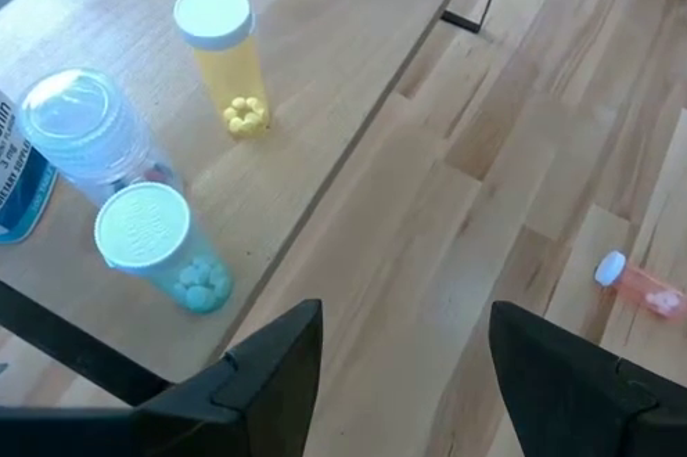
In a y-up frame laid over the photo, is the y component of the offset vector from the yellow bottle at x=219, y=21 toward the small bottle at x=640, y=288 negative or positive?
Negative

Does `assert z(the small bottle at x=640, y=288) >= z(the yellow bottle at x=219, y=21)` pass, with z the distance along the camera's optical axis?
Yes

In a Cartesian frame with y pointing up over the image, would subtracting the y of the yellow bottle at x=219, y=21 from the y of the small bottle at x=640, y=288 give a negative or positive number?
Negative

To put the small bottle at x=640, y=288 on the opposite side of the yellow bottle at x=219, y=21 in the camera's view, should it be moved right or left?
Left

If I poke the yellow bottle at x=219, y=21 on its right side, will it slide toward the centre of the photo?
No

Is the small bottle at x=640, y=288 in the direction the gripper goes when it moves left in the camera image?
No

